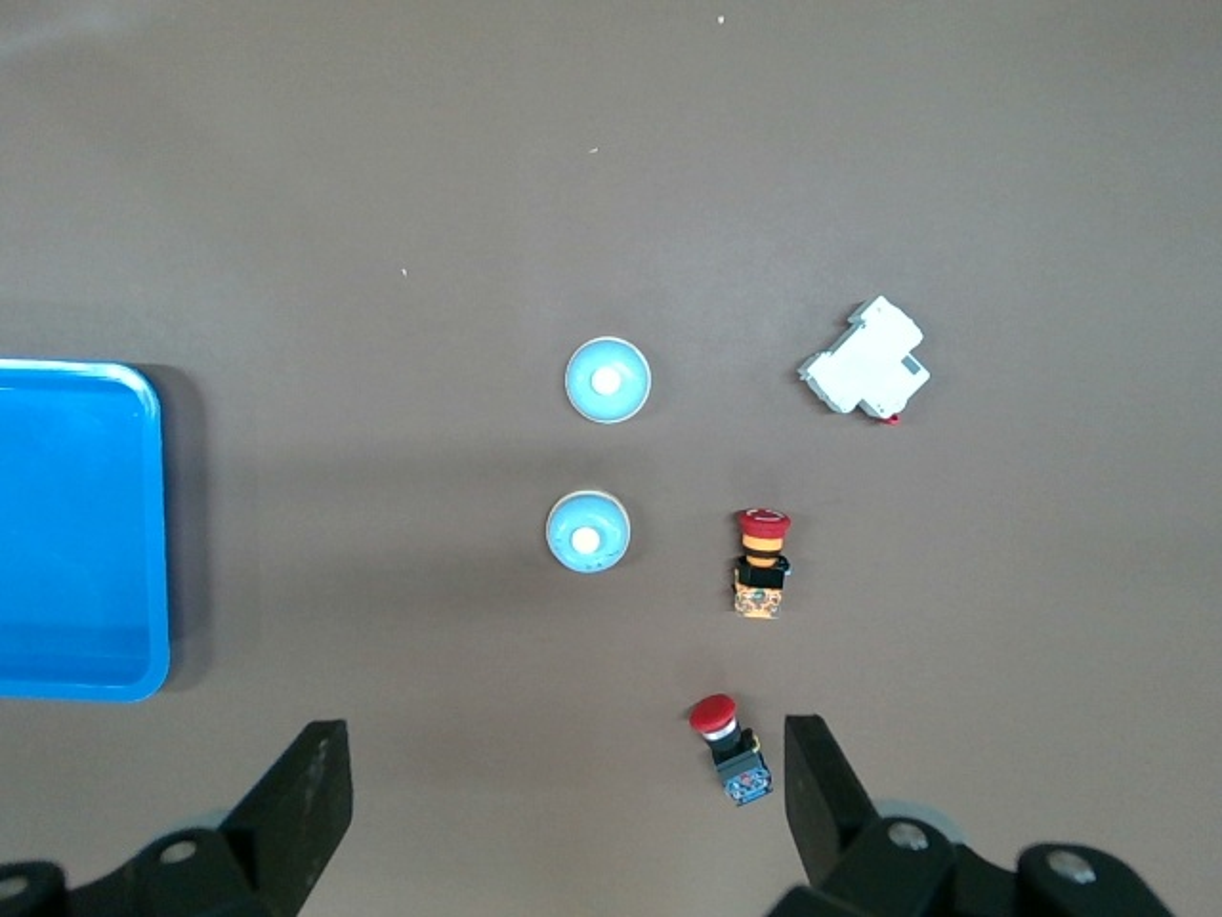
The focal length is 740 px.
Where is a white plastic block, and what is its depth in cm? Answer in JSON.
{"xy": [871, 373], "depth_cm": 51.8}
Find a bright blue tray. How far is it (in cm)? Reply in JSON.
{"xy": [83, 497], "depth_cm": 58.1}
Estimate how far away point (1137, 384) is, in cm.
54.4
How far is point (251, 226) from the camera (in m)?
0.56
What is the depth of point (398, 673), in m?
0.59
